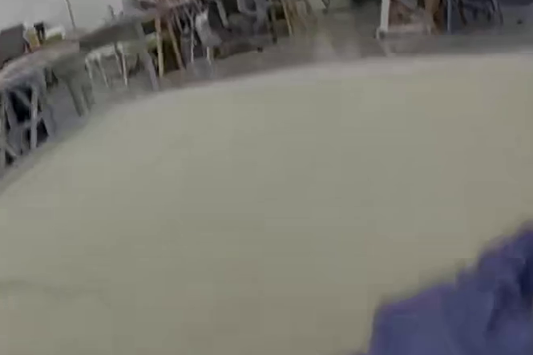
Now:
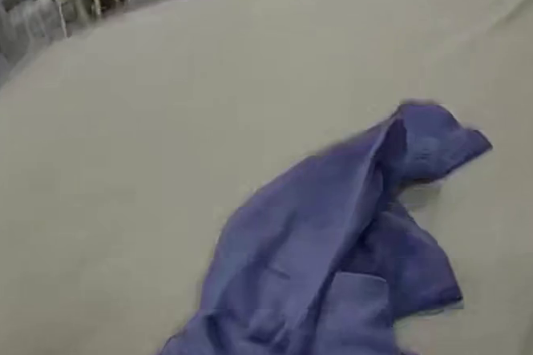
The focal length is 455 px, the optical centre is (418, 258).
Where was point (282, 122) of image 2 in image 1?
[410, 229]
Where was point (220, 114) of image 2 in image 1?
[344, 211]
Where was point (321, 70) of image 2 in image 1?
[436, 182]
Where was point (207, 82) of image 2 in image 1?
[323, 175]
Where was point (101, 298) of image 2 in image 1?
out of view
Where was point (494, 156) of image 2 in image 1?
out of view
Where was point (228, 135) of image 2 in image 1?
[357, 233]
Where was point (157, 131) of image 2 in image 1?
[279, 216]
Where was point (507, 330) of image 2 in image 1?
out of view
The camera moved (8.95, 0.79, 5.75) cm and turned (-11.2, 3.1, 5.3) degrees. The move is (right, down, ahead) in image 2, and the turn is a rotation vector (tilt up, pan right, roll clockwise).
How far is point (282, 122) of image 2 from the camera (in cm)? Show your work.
In image 1: (410, 229)
Lens distortion: too large to triangulate
Estimated depth ≈ 41.5 cm
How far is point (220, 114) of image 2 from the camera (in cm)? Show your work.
In image 1: (344, 211)
Lens distortion: too large to triangulate
Estimated depth ≈ 44.7 cm
